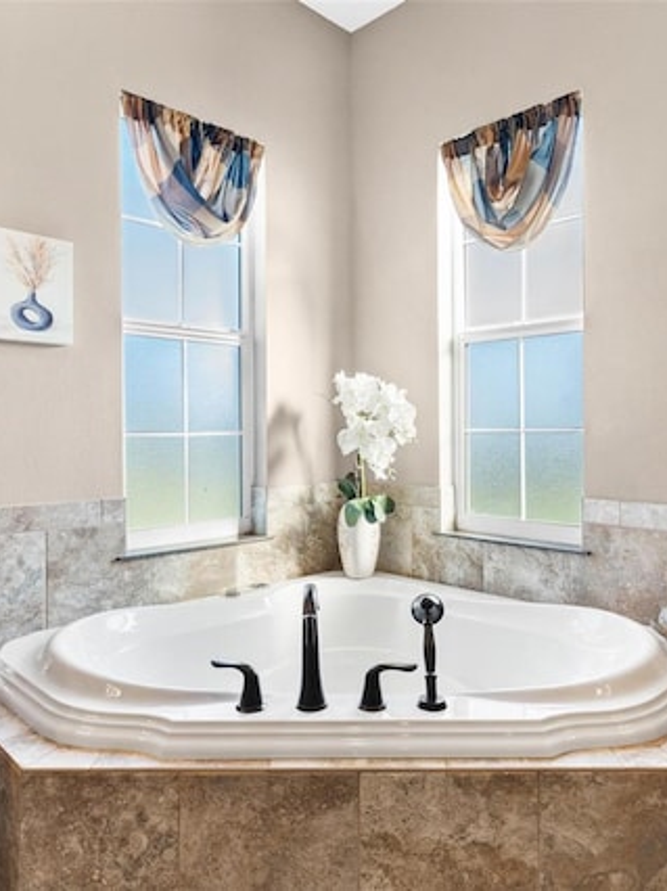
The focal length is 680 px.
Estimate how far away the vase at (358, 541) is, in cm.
293.4
